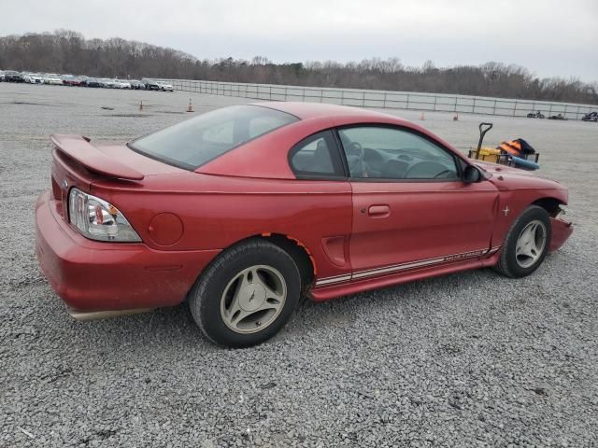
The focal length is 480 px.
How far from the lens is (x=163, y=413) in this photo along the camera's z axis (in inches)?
91.7

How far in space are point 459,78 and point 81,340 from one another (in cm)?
8192

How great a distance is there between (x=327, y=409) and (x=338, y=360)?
0.46 metres

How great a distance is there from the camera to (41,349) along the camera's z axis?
2.76 m

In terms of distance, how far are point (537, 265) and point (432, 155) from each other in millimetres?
1743

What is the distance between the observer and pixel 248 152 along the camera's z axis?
2854mm

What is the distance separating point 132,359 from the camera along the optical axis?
2.74 meters

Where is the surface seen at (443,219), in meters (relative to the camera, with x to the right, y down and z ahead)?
(1.08, -0.03, 3.58)

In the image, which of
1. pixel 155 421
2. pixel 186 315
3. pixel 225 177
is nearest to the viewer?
pixel 155 421

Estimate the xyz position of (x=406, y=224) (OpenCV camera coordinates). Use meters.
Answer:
(0.76, 0.00, 3.37)

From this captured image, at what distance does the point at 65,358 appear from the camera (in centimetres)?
269

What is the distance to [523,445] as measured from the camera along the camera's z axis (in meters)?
2.28

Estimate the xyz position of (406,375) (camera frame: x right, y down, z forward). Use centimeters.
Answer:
(62, 88, 276)

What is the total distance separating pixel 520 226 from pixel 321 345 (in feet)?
7.55

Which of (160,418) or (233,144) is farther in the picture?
(233,144)

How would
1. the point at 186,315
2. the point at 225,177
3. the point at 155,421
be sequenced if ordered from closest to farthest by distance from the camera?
the point at 155,421 < the point at 225,177 < the point at 186,315

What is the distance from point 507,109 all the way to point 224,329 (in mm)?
48222

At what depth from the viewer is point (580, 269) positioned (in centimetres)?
471

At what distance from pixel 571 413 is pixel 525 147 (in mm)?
5914

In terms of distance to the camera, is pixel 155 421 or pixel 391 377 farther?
pixel 391 377

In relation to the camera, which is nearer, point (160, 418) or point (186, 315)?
point (160, 418)

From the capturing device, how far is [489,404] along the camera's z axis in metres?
2.56

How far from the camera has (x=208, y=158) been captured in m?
2.86
